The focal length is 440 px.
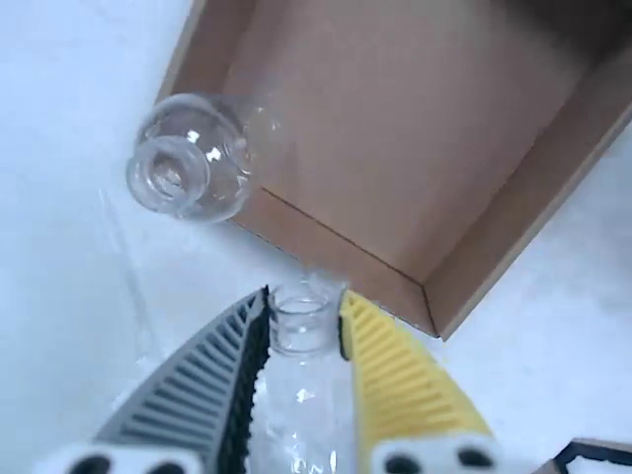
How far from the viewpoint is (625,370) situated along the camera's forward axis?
0.24 m

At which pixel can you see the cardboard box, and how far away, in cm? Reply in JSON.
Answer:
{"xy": [335, 261], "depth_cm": 20.6}

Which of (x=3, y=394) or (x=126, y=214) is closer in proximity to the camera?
(x=126, y=214)

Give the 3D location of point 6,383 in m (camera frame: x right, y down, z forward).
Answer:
(-0.196, 0.091, 0.282)

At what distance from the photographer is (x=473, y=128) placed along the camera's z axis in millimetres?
208

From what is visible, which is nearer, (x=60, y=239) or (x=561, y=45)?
(x=561, y=45)

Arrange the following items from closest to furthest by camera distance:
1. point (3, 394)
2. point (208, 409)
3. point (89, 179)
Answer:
point (208, 409), point (89, 179), point (3, 394)

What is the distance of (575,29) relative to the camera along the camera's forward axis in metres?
0.19

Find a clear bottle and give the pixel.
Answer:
(301, 394)

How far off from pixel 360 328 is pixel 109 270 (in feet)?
0.61

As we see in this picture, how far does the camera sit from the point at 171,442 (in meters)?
0.08

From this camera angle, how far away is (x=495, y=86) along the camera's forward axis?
0.659 ft

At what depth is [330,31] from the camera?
198 millimetres

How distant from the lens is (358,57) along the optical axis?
0.662ft

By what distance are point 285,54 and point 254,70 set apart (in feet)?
0.05

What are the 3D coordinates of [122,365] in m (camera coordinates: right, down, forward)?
(-0.116, 0.076, 0.270)

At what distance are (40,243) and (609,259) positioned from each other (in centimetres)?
30.3

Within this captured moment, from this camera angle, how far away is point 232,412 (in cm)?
8.8

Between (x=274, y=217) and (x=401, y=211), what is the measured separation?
64mm
